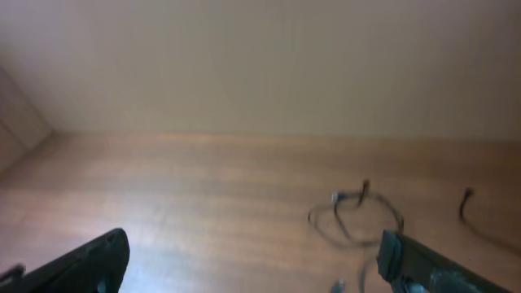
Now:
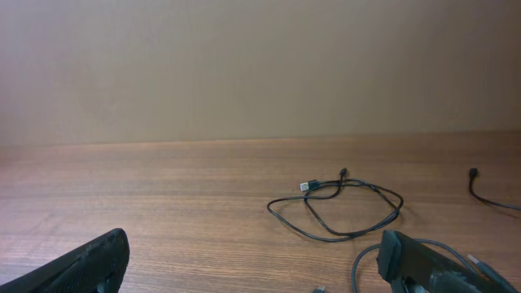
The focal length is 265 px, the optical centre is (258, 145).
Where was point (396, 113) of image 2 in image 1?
[419, 124]
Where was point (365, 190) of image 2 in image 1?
[380, 205]
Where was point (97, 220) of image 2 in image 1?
[189, 215]
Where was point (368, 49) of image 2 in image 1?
[401, 74]
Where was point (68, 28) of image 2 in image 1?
[137, 49]
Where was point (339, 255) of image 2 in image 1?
[355, 259]
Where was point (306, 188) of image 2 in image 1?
[336, 198]
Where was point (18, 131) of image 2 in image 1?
[101, 120]
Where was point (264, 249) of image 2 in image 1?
[305, 249]
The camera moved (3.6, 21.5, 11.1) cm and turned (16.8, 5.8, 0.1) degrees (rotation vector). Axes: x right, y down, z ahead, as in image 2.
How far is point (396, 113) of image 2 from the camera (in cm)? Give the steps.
Same point in image 1: (419, 124)
Lens distortion: small
With the camera's turn undone = (419, 124) rotated by (-16.8, -5.8, -0.1) degrees = (387, 201)
Parallax in y = 201 - 113 = 88 px
Pixels from centre = 201 - 145 = 56 px
Depth = (focal length * move down - pixels from centre * move ahead) / parallax = (265 * 21.5 - 56 * 11.1) / 88 = (5697.5 - 621.6) / 88 = 5075.9 / 88 = 57.7 cm
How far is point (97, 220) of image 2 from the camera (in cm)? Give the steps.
Same point in image 1: (189, 215)
Lens distortion: small
With the camera's turn undone = (189, 215) rotated by (-16.8, -5.8, -0.1) degrees = (148, 313)
Parallax in y = 313 - 220 = 93 px
Pixels from centre = 313 - 145 = 168 px
Depth = (focal length * move down - pixels from centre * move ahead) / parallax = (265 * 21.5 - 168 * 11.1) / 93 = (5697.5 - 1864.8) / 93 = 3832.7 / 93 = 41.2 cm
